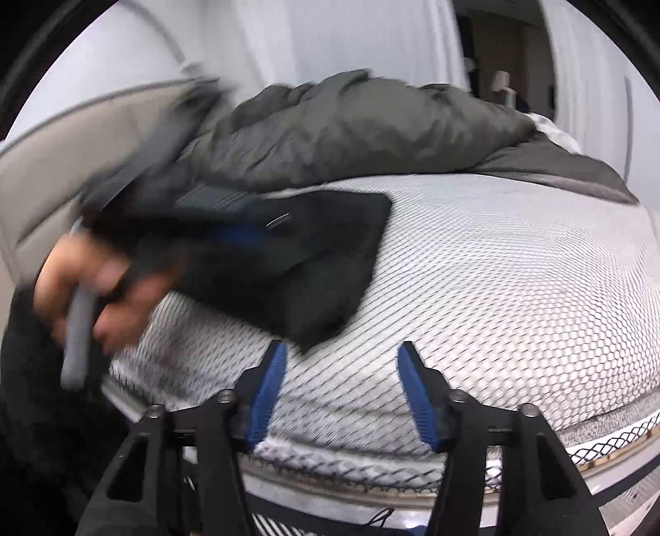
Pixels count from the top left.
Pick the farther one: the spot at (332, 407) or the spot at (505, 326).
The spot at (505, 326).
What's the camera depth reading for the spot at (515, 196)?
40.5 cm.
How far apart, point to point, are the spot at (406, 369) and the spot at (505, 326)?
15.5 cm.
